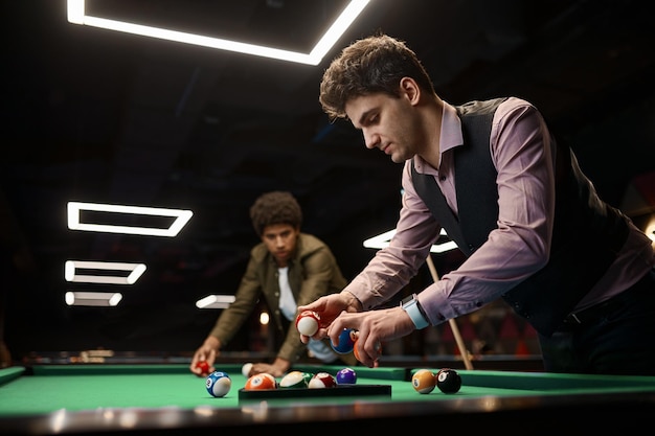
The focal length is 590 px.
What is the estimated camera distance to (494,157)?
1.58 metres

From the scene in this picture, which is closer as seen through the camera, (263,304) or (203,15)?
(203,15)

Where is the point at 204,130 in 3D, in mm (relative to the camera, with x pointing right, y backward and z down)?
(-1495, -7156, -1069)

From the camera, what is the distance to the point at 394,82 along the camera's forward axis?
173 centimetres

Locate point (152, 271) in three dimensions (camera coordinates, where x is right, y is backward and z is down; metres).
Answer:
(-4.52, -15.16, 1.38)

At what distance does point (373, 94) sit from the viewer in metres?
1.75

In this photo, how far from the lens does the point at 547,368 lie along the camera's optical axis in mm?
1899

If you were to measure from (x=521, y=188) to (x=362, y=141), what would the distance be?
5.33 meters

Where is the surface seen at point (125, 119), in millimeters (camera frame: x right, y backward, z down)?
(-1988, -5777, -966)

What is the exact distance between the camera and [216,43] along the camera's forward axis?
292 cm

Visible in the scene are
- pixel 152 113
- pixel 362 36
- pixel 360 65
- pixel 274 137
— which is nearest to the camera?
pixel 360 65

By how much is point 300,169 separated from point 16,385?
572 cm

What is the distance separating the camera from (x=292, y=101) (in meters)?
5.62

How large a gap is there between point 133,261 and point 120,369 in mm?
10421

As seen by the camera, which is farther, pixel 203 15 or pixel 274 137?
pixel 274 137

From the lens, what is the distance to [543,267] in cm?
151

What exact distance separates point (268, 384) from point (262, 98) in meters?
4.39

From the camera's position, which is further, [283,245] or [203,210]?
[203,210]

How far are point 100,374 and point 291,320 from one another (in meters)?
1.33

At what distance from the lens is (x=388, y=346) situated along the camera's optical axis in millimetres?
12102

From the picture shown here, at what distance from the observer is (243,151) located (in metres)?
6.62

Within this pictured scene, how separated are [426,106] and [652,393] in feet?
3.36

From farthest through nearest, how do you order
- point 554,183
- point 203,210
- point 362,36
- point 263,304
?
point 263,304, point 203,210, point 362,36, point 554,183
